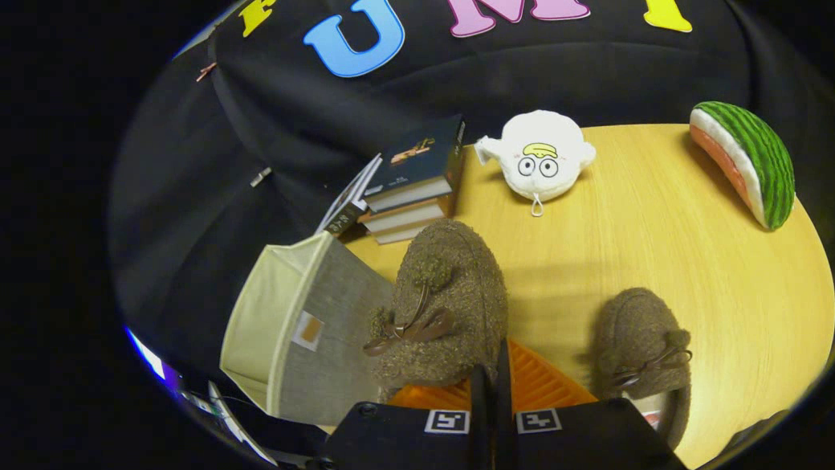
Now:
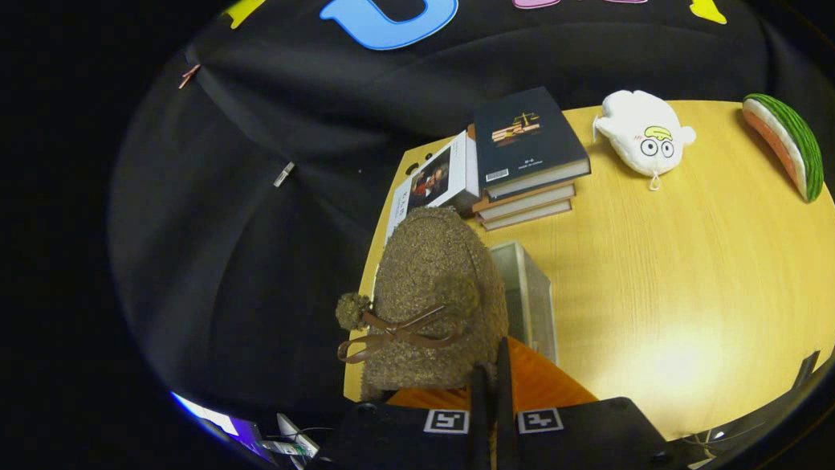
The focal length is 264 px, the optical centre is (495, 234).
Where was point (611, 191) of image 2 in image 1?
[492, 215]
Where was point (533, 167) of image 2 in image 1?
[399, 184]
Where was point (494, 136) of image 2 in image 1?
[394, 158]
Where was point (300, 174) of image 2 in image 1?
[274, 179]
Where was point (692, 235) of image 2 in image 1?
[565, 264]
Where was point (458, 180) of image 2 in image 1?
[352, 193]
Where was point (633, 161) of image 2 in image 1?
[511, 183]
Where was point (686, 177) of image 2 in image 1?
[583, 203]
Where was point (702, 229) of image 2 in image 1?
[581, 258]
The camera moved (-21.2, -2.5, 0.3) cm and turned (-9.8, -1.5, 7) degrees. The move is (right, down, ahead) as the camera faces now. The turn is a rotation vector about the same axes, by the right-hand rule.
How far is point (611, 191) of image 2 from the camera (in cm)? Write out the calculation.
Same point in image 1: (492, 215)
Lens distortion: too large to triangulate
Estimated depth ≈ 43.9 cm
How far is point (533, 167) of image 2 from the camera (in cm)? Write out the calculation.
Same point in image 1: (399, 184)
Lens distortion: too large to triangulate
Estimated depth ≈ 37.5 cm
